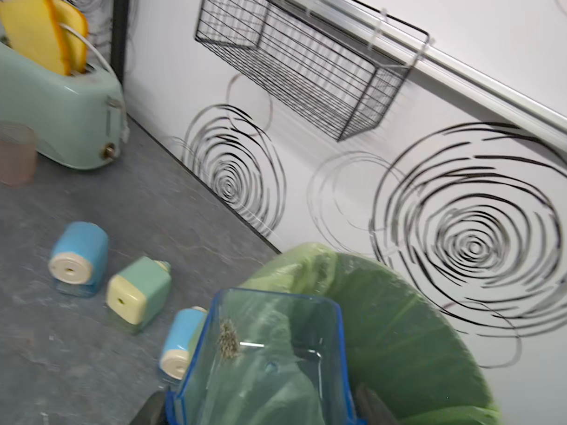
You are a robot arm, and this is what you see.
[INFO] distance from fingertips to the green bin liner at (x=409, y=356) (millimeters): 290
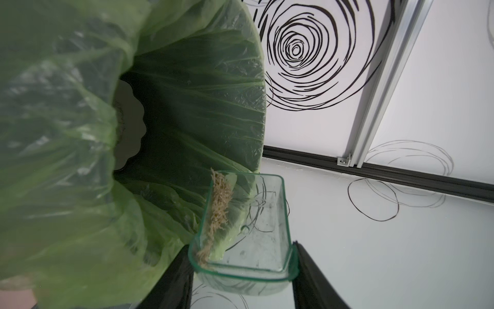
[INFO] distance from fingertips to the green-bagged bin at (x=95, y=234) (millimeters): 68
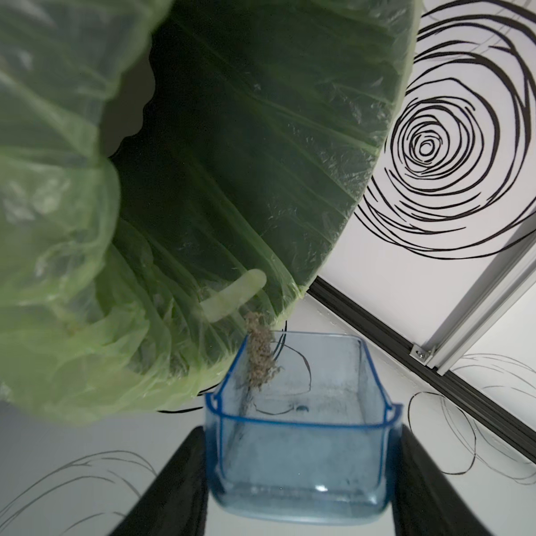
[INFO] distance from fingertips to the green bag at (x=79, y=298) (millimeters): 72
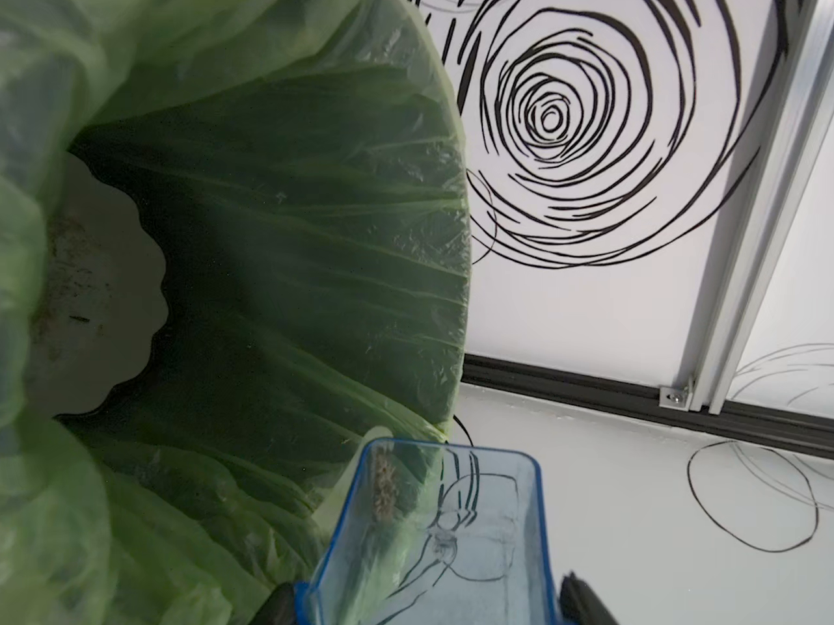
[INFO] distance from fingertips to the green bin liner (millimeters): 69
